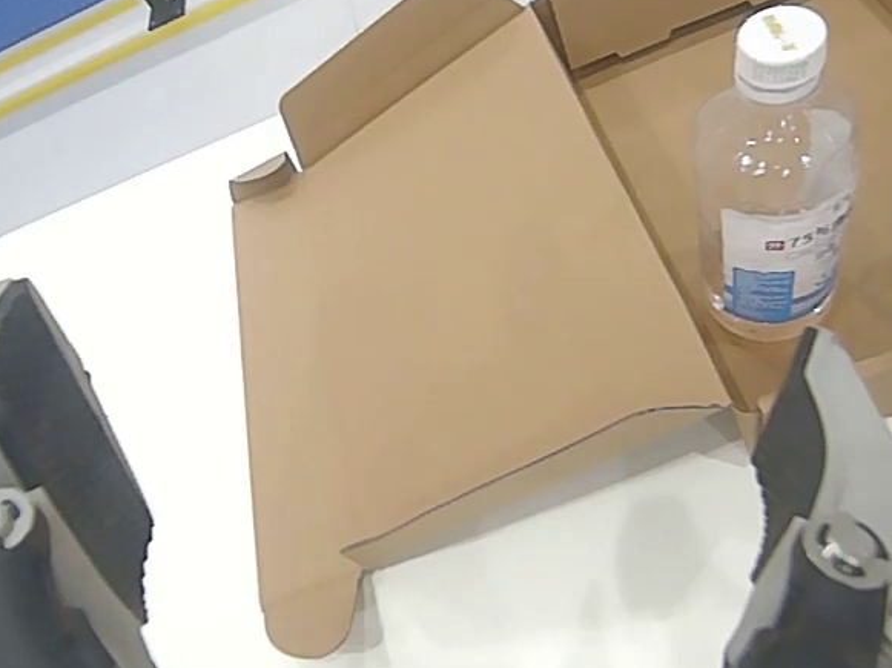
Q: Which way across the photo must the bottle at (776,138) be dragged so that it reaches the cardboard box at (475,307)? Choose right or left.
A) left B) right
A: A
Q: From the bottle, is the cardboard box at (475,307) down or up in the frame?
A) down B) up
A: A
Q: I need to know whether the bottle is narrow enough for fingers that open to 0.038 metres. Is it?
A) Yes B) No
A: B
